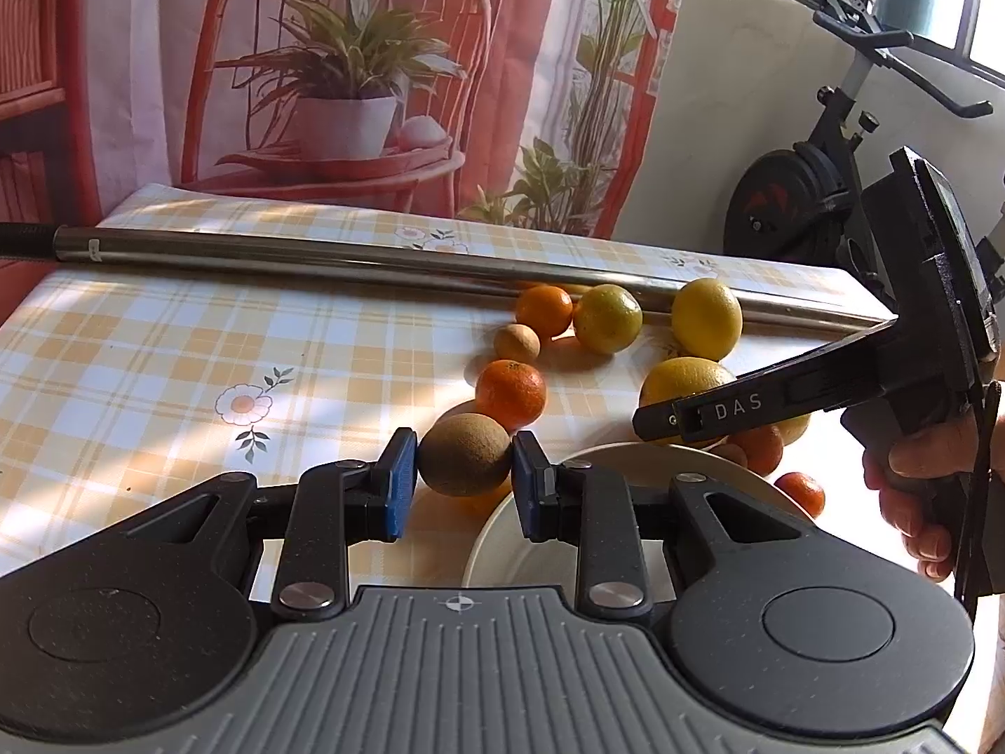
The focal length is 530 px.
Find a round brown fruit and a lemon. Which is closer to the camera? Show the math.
Round brown fruit: pixel (464, 451), depth ≈ 14.0 cm
Lemon: pixel (706, 308), depth ≈ 34.5 cm
Comparison: 14.0 < 34.5
Closer to the camera: round brown fruit
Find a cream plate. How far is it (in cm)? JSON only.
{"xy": [503, 559], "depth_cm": 18.9}
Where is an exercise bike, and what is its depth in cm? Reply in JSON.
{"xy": [795, 204], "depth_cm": 112.3}
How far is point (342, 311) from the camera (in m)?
0.34
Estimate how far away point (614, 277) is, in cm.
38.8
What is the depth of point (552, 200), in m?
0.96
